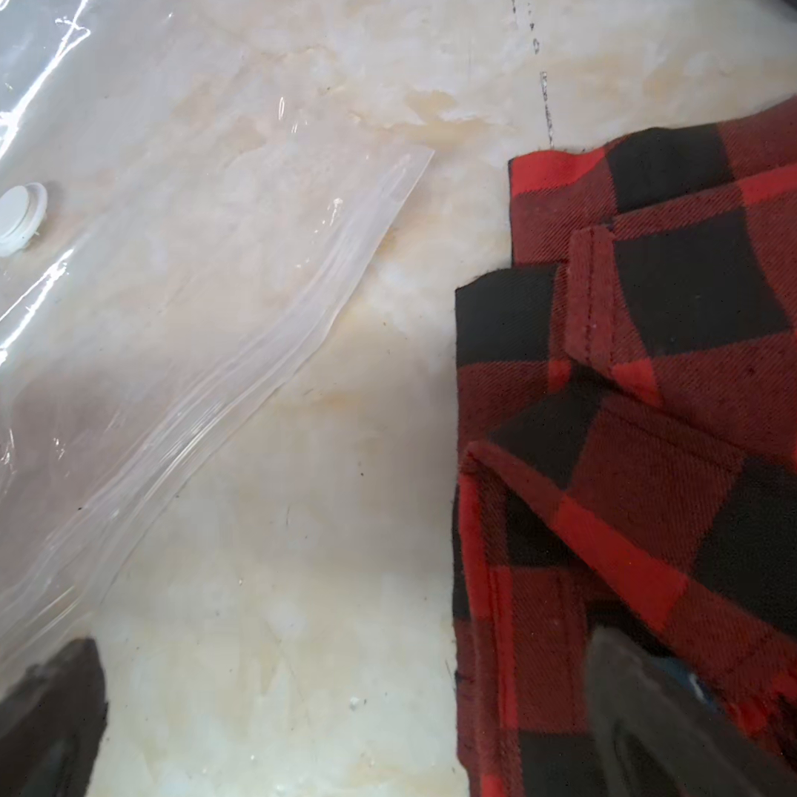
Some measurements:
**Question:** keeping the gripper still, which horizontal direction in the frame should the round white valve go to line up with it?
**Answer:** right

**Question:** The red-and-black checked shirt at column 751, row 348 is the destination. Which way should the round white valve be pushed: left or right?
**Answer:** right

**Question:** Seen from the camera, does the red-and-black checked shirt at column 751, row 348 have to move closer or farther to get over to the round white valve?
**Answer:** farther

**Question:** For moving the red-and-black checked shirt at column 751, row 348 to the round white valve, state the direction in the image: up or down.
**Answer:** up

